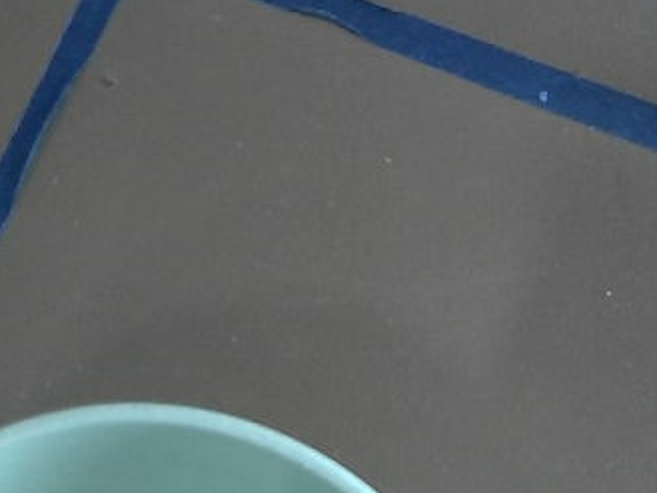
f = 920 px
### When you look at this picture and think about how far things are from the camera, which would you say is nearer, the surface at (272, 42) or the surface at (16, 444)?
surface at (16, 444)

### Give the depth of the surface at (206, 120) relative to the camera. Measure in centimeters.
23

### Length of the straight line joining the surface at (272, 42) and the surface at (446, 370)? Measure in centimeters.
9

